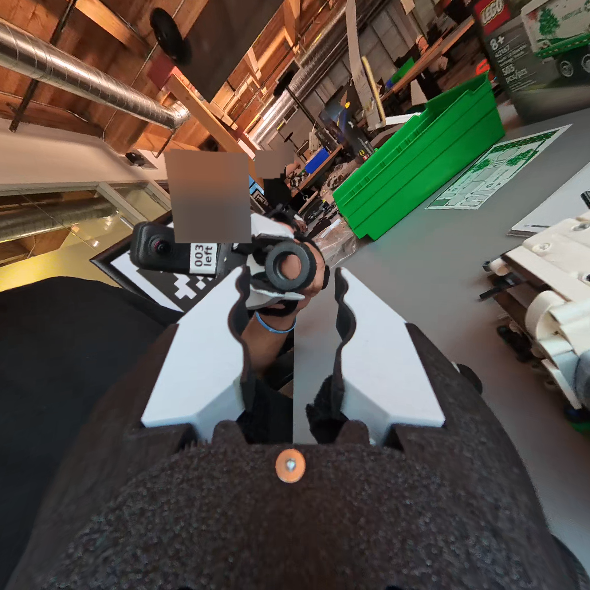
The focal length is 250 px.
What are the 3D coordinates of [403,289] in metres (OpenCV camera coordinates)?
(0.146, -0.008, 0.333)

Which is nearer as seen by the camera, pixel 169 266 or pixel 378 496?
pixel 378 496

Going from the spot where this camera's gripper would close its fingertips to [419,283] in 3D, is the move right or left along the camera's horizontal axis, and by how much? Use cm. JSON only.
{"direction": "right", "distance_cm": 16.0}

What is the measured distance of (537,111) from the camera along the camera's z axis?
358 millimetres

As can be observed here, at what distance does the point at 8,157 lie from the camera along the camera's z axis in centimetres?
203.7

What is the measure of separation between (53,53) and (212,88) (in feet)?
6.339

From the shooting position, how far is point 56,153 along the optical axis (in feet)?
8.256

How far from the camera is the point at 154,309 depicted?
0.403 metres

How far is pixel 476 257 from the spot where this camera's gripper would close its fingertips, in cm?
24.0

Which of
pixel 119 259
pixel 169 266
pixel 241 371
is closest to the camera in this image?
pixel 241 371

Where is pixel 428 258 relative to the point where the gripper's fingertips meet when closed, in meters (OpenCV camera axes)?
(0.183, -0.035, 0.186)

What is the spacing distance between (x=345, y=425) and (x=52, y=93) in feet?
14.628

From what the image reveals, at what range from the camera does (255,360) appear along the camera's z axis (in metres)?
0.426

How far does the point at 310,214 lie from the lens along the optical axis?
127.9 centimetres

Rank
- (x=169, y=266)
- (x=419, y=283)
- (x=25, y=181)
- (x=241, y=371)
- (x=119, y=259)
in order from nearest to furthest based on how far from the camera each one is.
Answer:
(x=241, y=371)
(x=169, y=266)
(x=419, y=283)
(x=119, y=259)
(x=25, y=181)

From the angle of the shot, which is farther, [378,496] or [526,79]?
[526,79]

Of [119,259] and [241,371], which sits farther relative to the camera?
[119,259]

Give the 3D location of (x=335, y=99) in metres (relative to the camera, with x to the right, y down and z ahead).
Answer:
(0.199, -0.956, 1.212)

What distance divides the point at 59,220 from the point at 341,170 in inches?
135.92

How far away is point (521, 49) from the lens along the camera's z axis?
0.319m

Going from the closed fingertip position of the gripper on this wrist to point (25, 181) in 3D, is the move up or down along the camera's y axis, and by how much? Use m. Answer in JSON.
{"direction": "up", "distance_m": 0.908}

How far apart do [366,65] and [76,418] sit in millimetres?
1213

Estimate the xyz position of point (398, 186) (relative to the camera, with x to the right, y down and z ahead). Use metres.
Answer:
(0.187, -0.197, 0.449)

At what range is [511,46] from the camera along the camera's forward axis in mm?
326

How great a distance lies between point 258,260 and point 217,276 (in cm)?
6.1

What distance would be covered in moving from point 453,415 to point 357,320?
41mm

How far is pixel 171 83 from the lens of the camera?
3.195m
